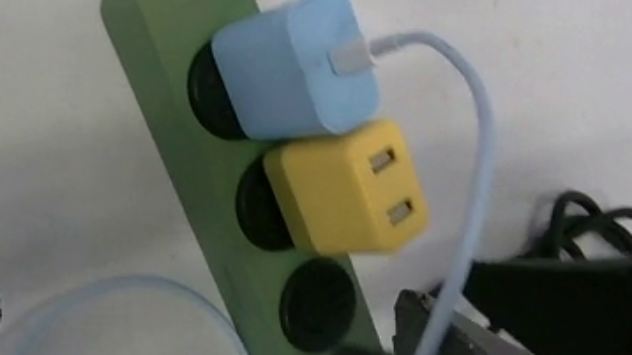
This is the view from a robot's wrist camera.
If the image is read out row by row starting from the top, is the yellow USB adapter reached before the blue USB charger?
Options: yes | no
no
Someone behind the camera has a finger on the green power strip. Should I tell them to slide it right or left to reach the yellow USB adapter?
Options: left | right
right
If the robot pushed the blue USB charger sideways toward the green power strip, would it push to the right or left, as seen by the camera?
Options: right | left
left
